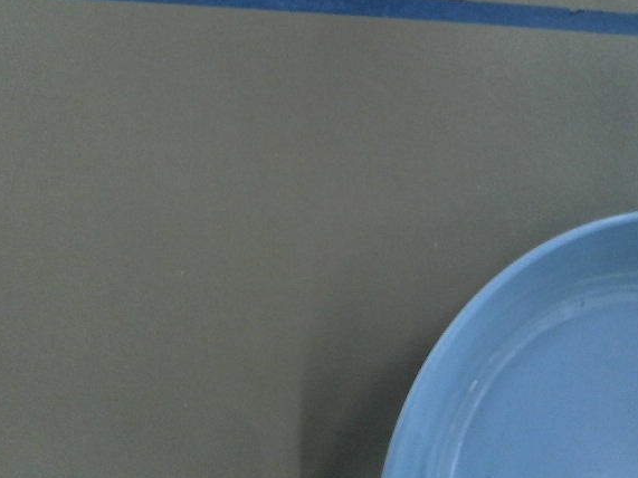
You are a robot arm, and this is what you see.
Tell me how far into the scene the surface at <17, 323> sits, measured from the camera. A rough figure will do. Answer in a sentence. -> The surface at <17, 323> lies at roughly 16 centimetres from the camera.
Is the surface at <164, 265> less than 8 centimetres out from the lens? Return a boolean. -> False
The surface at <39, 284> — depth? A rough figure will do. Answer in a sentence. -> The distance from the camera to the surface at <39, 284> is 17 centimetres.
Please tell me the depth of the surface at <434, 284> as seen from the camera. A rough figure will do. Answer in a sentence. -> The camera sees the surface at <434, 284> at a depth of 18 centimetres.
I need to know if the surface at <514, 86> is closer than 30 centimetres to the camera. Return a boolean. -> True
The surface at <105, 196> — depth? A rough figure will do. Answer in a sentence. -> The z-distance from the camera to the surface at <105, 196> is 17 centimetres.
